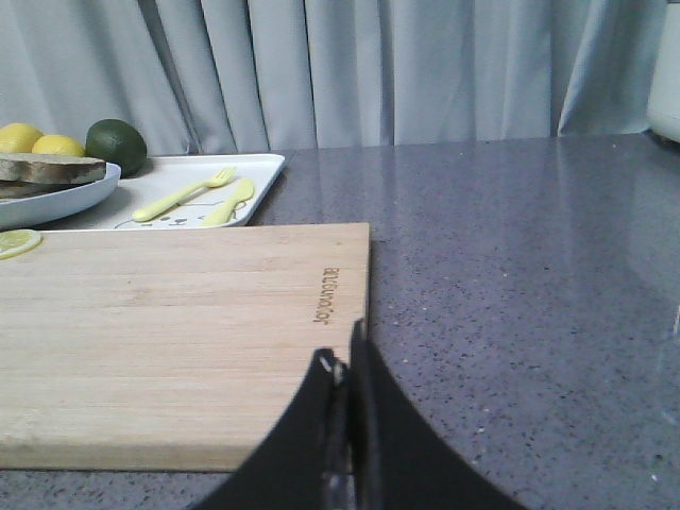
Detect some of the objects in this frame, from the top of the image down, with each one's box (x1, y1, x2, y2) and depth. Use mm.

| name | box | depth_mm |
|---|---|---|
| gray curtain | [0, 0, 666, 155] | 734 |
| yellow lemon | [31, 135, 85, 157] | 632 |
| bread | [0, 153, 106, 185] | 469 |
| white tray | [45, 154, 285, 230] | 647 |
| white plate | [0, 163, 121, 230] | 447 |
| yellow-green plastic fork | [133, 167, 236, 222] | 601 |
| wooden cutting board | [0, 223, 370, 471] | 274 |

